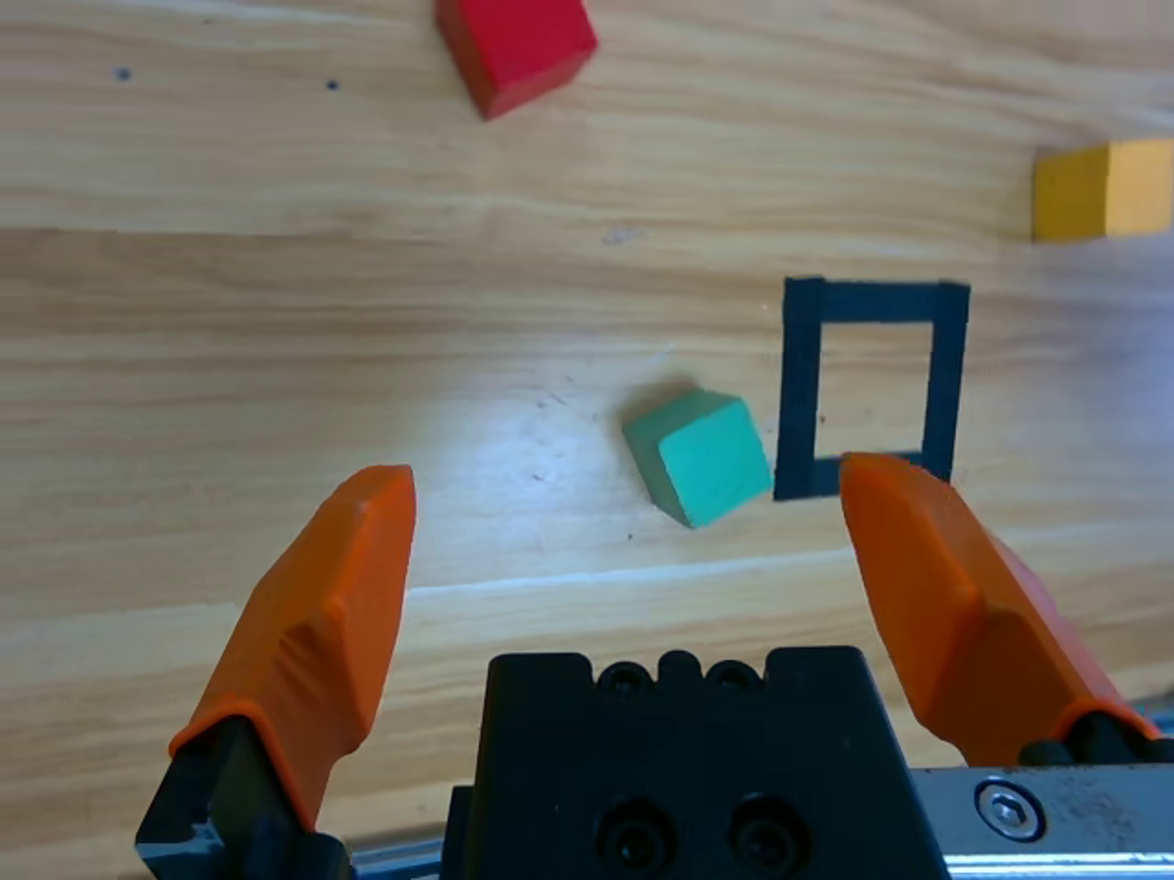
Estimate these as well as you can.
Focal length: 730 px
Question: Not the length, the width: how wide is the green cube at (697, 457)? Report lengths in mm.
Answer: 51 millimetres

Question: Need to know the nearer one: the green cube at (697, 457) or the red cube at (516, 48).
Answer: the red cube

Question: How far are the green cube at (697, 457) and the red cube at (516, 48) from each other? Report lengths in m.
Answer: 0.157 metres

